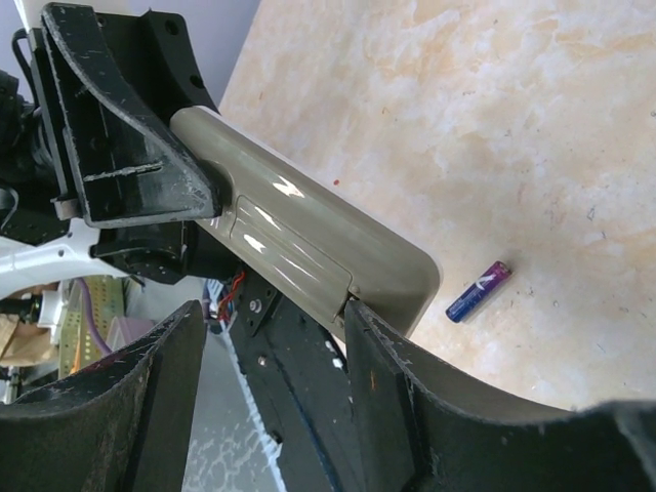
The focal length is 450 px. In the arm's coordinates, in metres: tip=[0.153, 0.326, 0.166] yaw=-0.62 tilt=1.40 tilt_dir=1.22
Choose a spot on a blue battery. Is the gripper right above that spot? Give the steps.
Blue battery: pixel (498, 272)
Going straight down, the gripper lands at: (318, 317)
Offset right in the picture ~ 0.001 m
Offset up in the picture ~ 0.040 m
Picture right, in the arm's axes = (cos(yaw), sin(yaw)) = (cos(-0.62), sin(-0.62)) = (0.814, -0.581)
Picture up, in the arm's axes = (-sin(yaw), cos(yaw)) = (0.581, 0.814)
Move = offset right * picture right + offset up * picture up = 0.001 * (0.814, -0.581) + 0.040 * (0.581, 0.814) = (0.024, 0.032) m
New position = tip + move = (0.153, 0.326) + (0.024, 0.032) = (0.177, 0.358) m
Distance to move = sqrt(0.024**2 + 0.032**2) = 0.040 m
Lined up (within 0.02 m)? 0.040 >= 0.02, so no
